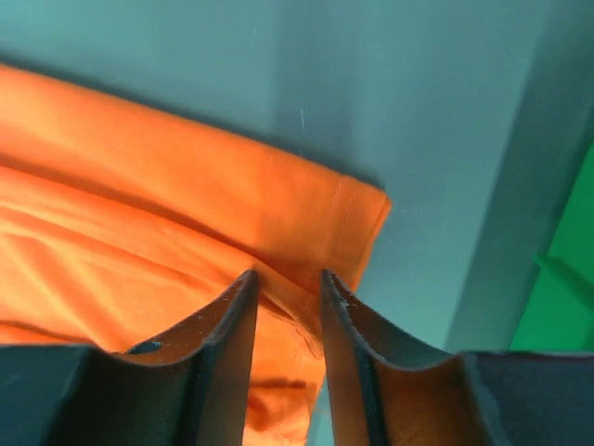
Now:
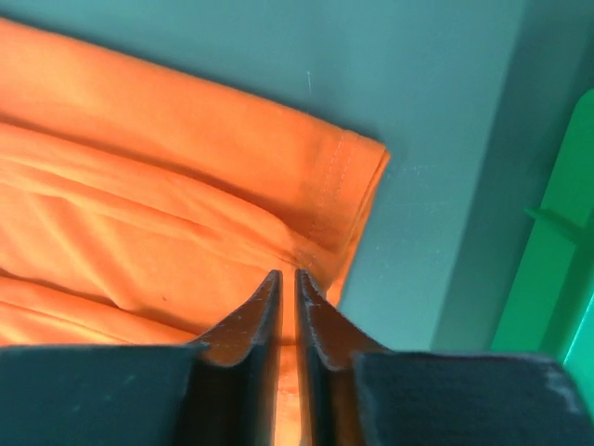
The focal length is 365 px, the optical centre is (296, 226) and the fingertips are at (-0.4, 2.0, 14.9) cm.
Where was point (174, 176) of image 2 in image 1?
[158, 221]
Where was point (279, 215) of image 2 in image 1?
[271, 263]
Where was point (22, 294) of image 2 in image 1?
out of view
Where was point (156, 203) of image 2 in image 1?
[139, 248]
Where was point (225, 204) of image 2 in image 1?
[214, 252]
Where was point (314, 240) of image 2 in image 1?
[310, 289]
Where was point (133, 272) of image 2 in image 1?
[118, 315]
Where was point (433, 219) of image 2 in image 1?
[435, 264]
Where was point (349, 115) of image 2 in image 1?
[347, 160]
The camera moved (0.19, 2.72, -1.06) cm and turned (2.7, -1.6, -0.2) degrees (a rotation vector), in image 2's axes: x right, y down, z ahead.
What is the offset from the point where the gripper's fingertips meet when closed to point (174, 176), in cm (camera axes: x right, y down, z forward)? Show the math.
Same point in image 1: (158, 221)
Lens distortion: small
Corrected for the turn = (158, 221) rotated by (-2.7, 1.6, 0.2) degrees = (169, 238)
Parallax in y = 238 - 176 = 62 px
Pixels from centre = 238 - 226 = 12 px
Depth = (focal length * move down - pixels from centre * move ahead) / parallax = (365 * 2.72 - 12 * (-1.06)) / 62 = (992.8 - (-12.72)) / 62 = 1005.52 / 62 = 16.2 cm
Right of the camera = (x - centre x) * depth / focal length = (174 - 296) * 16.2 / 365 = -5.4 cm
Down from the camera = (y - centre y) * depth / focal length = (176 - 226) * 16.2 / 365 = -2.2 cm
From the fingertips = (right, down, depth) - fingertips = (-5.4, -2.2, 16.2) - (-0.4, 2.0, 14.9) = (-5.0, -4.2, 1.3) cm
Would the fingertips close on that exact spot? no
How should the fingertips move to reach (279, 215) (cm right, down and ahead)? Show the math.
Same point in image 1: (271, 263)
Lens distortion: small
Corrected for the turn = (271, 263) rotated by (-2.7, 1.6, 0.2) degrees = (281, 280)
Parallax in y = 280 - 215 = 65 px
Pixels from centre = 280 - 226 = 54 px
Depth = (focal length * move down - pixels from centre * move ahead) / parallax = (365 * 2.72 - 54 * (-1.06)) / 65 = (992.8 - (-57.24)) / 65 = 1050.04 / 65 = 16.2 cm
Right of the camera = (x - centre x) * depth / focal length = (279 - 296) * 16.2 / 365 = -0.8 cm
Down from the camera = (y - centre y) * depth / focal length = (215 - 226) * 16.2 / 365 = -0.5 cm
From the fingertips = (right, down, depth) - fingertips = (-0.8, -0.5, 16.2) - (-0.4, 2.0, 14.9) = (-0.4, -2.5, 1.3) cm
Would the fingertips close on that exact spot? no
